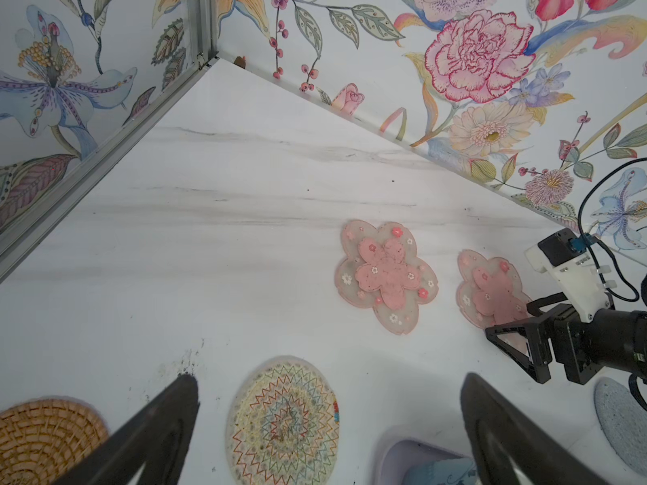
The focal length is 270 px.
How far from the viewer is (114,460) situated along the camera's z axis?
62 millimetres

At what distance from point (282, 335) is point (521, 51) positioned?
20.49 inches

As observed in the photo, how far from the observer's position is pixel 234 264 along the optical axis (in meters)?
0.314

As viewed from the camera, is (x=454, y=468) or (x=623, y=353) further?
(x=623, y=353)

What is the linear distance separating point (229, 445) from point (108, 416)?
9.9 centimetres

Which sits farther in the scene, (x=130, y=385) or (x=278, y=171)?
(x=278, y=171)

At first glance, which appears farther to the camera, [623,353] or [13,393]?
[623,353]

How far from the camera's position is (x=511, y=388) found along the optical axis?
349 mm

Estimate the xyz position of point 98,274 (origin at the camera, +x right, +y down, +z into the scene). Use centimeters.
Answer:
(-21.8, 2.8, 27.0)

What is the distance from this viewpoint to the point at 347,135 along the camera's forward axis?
483mm

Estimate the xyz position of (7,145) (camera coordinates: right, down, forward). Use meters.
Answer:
(-0.317, -0.091, 0.278)

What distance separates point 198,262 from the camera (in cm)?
30.3

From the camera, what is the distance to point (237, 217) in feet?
1.123

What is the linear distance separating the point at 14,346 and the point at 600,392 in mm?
673

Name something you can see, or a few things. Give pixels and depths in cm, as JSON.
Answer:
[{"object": "tan woven coaster", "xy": [25, 440], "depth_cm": 20.5}]

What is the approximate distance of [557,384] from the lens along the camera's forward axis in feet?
1.227

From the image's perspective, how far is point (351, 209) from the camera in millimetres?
405

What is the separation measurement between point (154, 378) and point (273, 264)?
0.494ft
